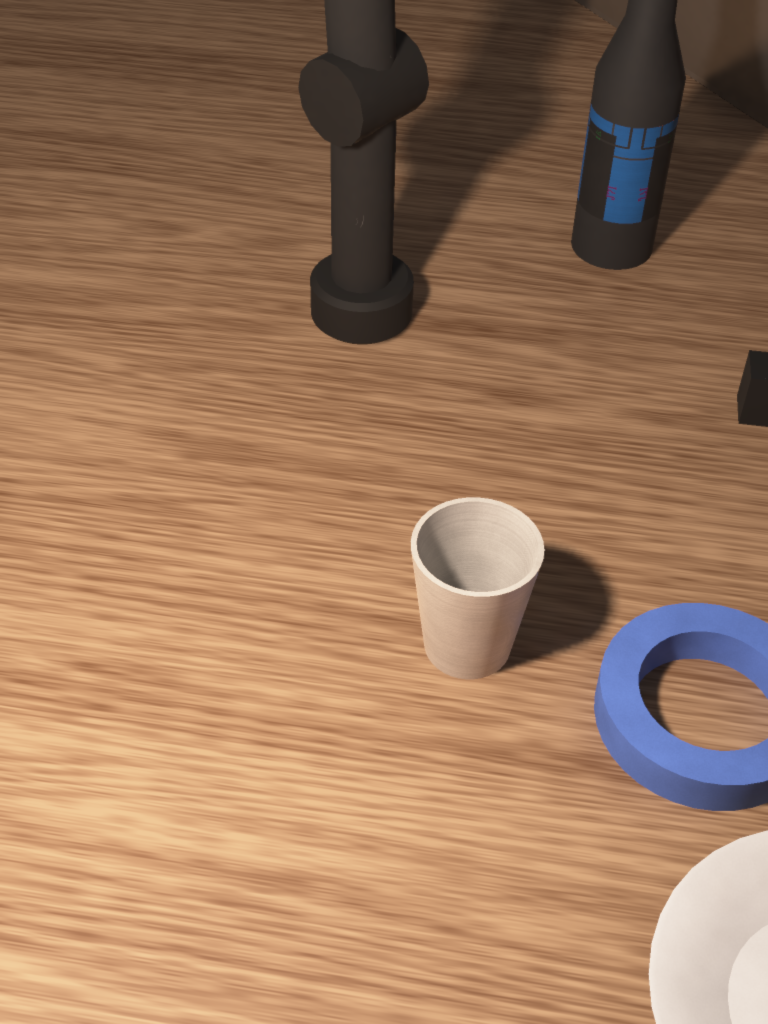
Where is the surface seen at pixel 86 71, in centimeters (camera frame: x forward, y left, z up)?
(118.1, 25.3, 37.5)

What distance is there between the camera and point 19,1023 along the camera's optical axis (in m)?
0.614

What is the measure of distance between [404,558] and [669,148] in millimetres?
357

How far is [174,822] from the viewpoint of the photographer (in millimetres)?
685

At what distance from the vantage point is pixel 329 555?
2.651 feet

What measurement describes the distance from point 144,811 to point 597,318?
0.477 metres

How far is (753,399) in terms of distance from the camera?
0.877 m

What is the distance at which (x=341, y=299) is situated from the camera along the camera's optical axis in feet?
3.008

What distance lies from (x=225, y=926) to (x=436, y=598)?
0.614 ft

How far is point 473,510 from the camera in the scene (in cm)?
73.1

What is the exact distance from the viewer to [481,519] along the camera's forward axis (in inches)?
28.91

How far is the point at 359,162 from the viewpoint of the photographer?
85.0 cm

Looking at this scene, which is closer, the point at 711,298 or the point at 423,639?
the point at 423,639

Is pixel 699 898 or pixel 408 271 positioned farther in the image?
pixel 408 271

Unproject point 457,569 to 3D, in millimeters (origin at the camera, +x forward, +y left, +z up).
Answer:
(756, -40, -31)

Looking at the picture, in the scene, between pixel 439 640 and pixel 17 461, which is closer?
pixel 439 640

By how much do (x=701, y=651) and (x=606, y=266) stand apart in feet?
1.159
